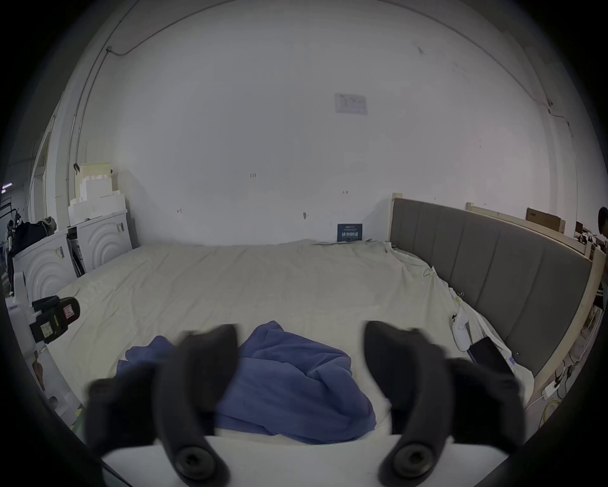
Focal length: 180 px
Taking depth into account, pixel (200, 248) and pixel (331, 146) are 109.9 cm apart.
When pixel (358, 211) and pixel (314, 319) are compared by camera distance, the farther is pixel (358, 211).
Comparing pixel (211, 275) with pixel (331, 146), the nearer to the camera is pixel (211, 275).
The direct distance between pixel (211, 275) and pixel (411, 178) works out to 138.3 cm.
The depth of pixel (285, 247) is 108.0 cm.
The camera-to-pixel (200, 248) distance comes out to 108.6 cm.
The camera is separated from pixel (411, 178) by 109.3 cm.
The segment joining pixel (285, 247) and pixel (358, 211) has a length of 55.0 cm.
